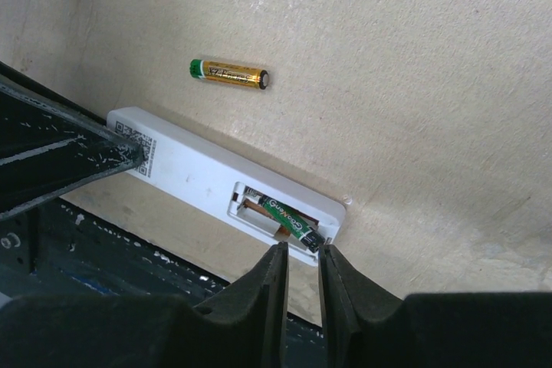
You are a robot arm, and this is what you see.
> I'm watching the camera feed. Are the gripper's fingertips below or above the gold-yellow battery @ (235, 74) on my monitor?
Below.
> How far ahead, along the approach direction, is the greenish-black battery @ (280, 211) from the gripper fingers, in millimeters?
32 millimeters.
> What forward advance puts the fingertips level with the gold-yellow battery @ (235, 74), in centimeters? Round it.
8 centimeters.
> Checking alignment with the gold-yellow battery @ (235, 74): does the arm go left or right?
Left.
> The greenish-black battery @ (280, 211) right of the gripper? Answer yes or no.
No.
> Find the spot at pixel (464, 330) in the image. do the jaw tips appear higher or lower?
Higher.
